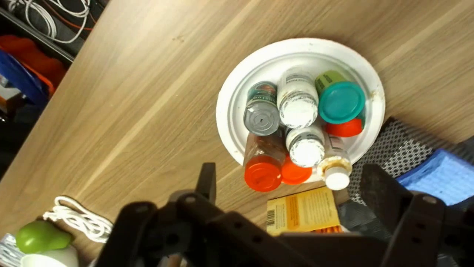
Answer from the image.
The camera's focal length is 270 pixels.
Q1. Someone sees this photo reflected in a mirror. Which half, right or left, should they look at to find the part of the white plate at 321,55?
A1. Left.

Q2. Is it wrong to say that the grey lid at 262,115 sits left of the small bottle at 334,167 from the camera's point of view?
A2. No.

